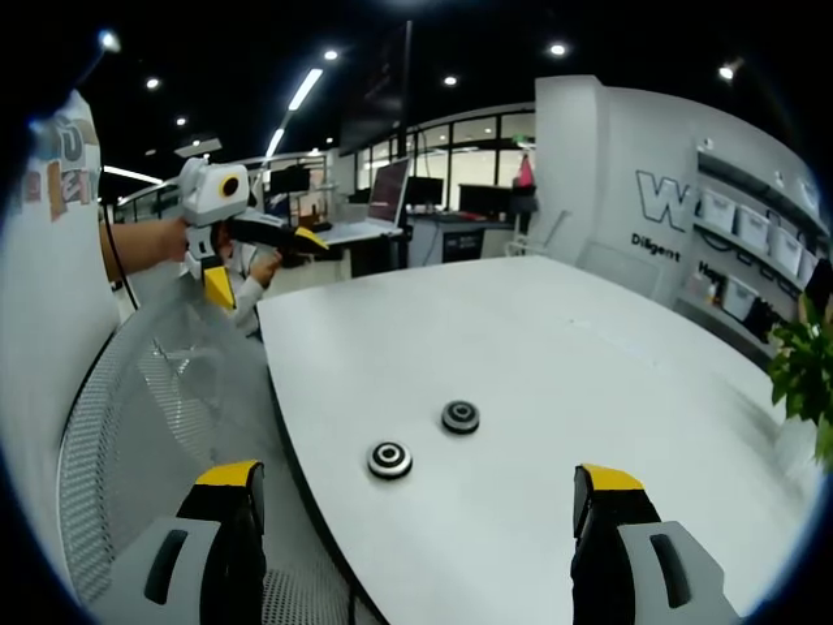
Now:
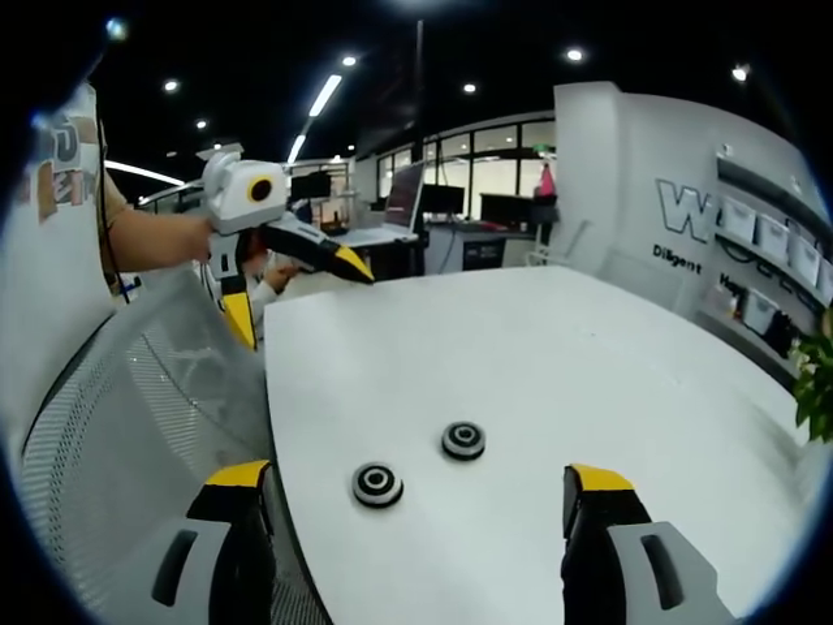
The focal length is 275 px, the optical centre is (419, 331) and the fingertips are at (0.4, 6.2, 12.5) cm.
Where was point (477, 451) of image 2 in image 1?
[473, 425]
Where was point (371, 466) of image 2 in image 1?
[383, 443]
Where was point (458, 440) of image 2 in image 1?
[457, 416]
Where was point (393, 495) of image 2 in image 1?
[404, 468]
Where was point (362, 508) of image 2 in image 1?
[377, 480]
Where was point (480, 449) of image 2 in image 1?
[476, 424]
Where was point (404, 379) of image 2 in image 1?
[401, 365]
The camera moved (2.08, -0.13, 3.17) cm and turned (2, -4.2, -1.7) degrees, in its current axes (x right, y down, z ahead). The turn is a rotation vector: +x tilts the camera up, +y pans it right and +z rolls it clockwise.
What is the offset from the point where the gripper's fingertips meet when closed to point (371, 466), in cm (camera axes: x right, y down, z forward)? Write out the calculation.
In image 1: (383, 443)
Lens distortion: too large to triangulate
Depth by eye ≈ 21.7 cm
Right of the camera ≈ -4.2 cm
Down from the camera ≈ 11.8 cm
Offset = (right, down, depth) - fingertips = (-4.2, 11.8, 21.7) - (0.4, 6.2, 12.5) = (-4.6, 5.6, 9.2) cm
If I closed now, would that point be between the fingertips? no
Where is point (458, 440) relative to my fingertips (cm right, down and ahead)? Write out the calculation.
In image 1: (457, 416)
Lens distortion: too large to triangulate
Depth by eye ≈ 24.5 cm
Right of the camera ≈ 3.7 cm
Down from the camera ≈ 10.4 cm
Offset = (right, down, depth) - fingertips = (3.7, 10.4, 24.5) - (0.4, 6.2, 12.5) = (3.3, 4.2, 12.0) cm
If I closed now, would that point be between the fingertips? no
